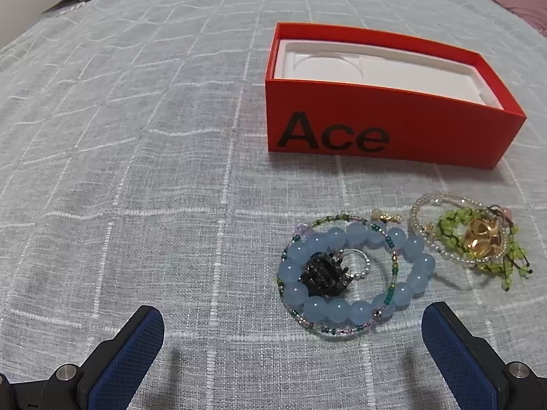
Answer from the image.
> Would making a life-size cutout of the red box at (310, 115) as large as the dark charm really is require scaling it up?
no
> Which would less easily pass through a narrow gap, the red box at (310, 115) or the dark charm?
the red box
